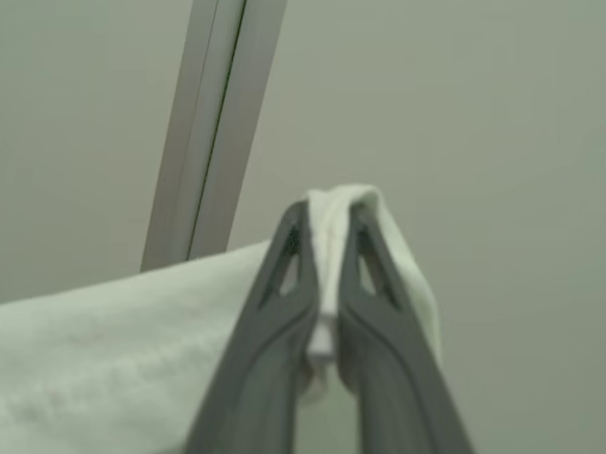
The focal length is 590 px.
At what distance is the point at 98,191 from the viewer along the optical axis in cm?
52.2

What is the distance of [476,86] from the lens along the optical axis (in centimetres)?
44.6

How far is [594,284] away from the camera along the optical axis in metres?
0.479

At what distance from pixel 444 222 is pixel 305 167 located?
0.124 m

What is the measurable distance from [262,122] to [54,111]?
0.182 meters

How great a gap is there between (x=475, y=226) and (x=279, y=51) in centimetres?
21.5

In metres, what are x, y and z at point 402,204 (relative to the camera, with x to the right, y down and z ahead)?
(0.083, -0.019, 0.483)

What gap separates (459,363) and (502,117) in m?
0.219

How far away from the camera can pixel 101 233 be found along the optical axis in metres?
0.534

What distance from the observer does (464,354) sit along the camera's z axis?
51.5 cm

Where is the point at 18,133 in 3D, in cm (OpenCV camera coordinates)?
(-24.8, -8.3, 51.6)

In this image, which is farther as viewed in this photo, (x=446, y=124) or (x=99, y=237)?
(x=99, y=237)

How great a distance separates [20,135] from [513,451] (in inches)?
20.60

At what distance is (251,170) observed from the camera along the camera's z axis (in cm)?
49.5

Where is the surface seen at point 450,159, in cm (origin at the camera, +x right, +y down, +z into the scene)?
(11.9, -5.5, 46.6)

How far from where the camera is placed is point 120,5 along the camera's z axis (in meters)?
0.470

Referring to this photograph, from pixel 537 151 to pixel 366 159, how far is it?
0.137 metres

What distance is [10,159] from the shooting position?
0.525 meters

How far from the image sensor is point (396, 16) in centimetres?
44.0
